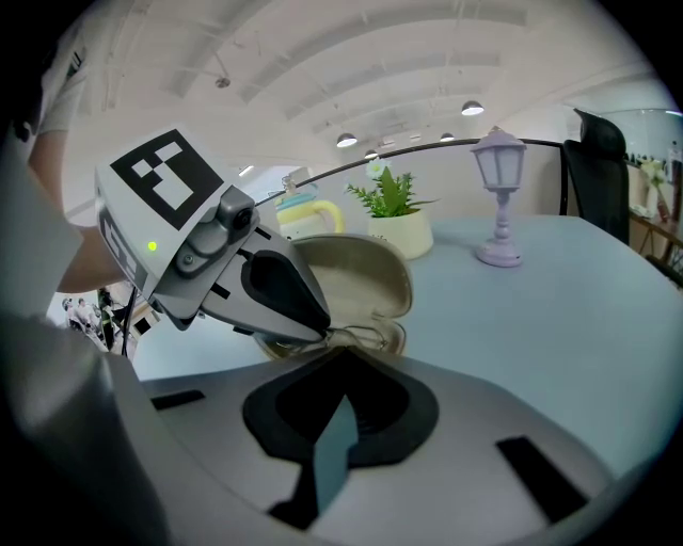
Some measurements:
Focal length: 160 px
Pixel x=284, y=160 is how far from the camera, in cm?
358.7 cm

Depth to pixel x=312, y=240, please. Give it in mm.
161 mm

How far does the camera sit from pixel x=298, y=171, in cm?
450.3 cm

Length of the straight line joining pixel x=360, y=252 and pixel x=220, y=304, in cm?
12.6 cm

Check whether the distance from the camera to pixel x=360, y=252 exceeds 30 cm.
no

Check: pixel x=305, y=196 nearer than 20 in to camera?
yes

